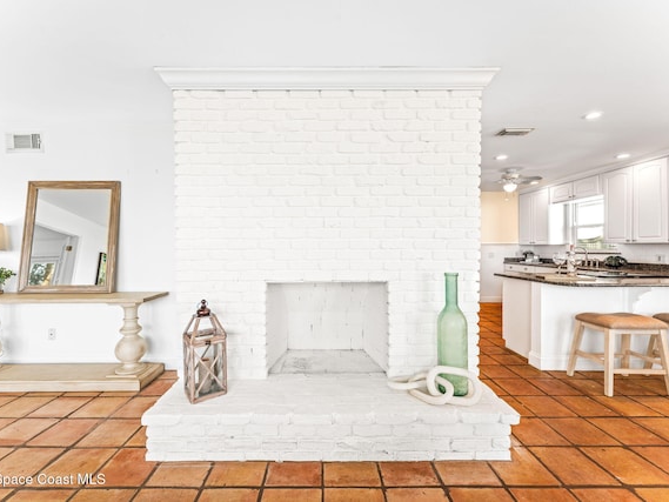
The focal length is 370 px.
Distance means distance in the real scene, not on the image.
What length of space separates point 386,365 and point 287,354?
79 centimetres

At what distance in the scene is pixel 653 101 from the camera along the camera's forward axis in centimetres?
294

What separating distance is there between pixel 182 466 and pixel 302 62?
2.40 m

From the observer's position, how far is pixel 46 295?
3.08 meters

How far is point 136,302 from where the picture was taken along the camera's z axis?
2.88m

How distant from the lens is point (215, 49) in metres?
2.12

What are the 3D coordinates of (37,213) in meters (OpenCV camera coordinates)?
(-2.66, -0.34, 3.26)

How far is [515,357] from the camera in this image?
3.85 metres

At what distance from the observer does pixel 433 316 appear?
251cm

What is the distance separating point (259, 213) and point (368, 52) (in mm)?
1173

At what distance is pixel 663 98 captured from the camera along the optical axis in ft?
9.44

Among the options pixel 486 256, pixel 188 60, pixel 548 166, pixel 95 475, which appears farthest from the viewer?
pixel 486 256

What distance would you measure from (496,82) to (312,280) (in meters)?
1.84

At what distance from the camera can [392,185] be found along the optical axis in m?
2.49

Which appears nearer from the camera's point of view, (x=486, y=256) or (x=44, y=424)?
(x=44, y=424)

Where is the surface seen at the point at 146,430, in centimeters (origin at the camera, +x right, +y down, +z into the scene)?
(-110, 105, 216)

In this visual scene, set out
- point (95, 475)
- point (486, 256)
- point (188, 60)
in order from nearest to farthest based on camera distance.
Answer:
1. point (95, 475)
2. point (188, 60)
3. point (486, 256)

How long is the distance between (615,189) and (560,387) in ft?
11.0

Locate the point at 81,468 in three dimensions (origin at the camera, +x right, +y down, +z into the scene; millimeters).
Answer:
(-1338, 1149, 1934)

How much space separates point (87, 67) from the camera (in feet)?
7.52

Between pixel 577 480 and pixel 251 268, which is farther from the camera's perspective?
pixel 251 268

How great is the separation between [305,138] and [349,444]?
1.88m

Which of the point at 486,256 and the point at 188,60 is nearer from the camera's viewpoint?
the point at 188,60
